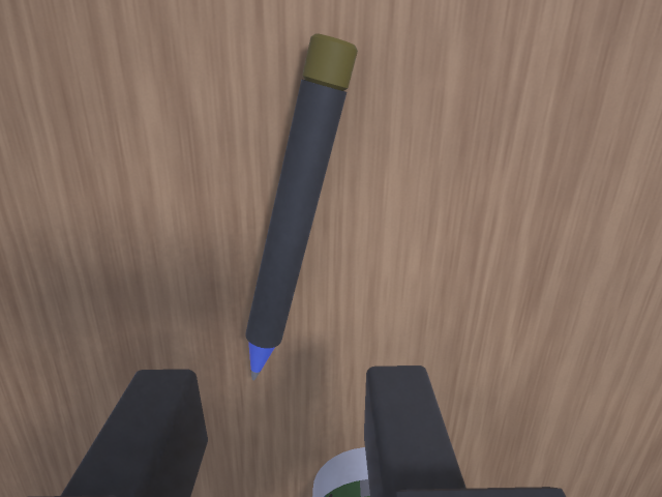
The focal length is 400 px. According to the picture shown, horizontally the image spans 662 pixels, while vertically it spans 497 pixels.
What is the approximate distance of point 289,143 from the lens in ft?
0.38

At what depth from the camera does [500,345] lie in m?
0.15

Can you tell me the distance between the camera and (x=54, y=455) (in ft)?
0.57

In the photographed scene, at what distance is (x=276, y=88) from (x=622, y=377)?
165 millimetres

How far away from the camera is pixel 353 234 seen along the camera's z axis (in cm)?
13.5

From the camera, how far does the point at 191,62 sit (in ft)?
0.38

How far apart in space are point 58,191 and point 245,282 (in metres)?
0.07

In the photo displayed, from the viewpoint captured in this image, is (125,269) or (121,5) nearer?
(121,5)

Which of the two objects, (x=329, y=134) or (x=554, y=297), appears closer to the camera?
(x=329, y=134)

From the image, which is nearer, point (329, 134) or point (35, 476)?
point (329, 134)

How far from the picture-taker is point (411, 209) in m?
0.13

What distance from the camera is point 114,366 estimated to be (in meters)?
0.16

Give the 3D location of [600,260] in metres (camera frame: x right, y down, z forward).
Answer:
(0.091, 0.004, 0.137)

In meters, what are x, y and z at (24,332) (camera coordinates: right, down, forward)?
(-0.114, 0.031, 0.151)

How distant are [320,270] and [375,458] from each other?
0.246 ft

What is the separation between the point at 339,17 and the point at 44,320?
0.475ft

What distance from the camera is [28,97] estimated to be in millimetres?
119
